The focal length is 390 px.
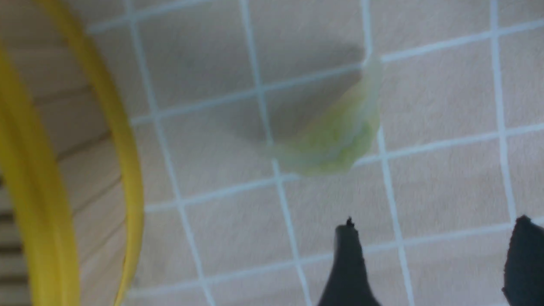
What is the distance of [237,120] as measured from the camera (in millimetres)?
190

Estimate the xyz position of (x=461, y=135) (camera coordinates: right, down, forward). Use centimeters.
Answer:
(8.7, -0.8, 17.9)

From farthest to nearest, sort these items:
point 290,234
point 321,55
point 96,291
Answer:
point 290,234, point 321,55, point 96,291

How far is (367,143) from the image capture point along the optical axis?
18.6 centimetres

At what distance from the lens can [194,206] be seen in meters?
0.204

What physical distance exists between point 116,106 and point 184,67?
0.121ft

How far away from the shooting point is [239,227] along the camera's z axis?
0.668 feet

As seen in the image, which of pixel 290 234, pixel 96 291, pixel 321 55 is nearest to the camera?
pixel 96 291

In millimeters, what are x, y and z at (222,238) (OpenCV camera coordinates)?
(-26, 45, 206)

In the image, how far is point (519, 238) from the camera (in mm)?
101

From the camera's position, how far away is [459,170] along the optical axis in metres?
0.183

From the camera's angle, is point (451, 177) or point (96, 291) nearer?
point (96, 291)

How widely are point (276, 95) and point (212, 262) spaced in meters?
0.096

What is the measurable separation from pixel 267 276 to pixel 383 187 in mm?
77

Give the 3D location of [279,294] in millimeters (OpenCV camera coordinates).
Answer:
(4, 76, 209)

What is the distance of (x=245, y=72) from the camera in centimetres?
18.5

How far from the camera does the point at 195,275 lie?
0.699 feet

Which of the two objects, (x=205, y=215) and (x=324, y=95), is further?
(x=205, y=215)

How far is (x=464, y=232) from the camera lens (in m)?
0.189

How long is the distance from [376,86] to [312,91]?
0.029m

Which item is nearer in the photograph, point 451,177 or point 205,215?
point 451,177

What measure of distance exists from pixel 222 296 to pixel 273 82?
119 millimetres

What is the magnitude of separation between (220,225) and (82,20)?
119mm
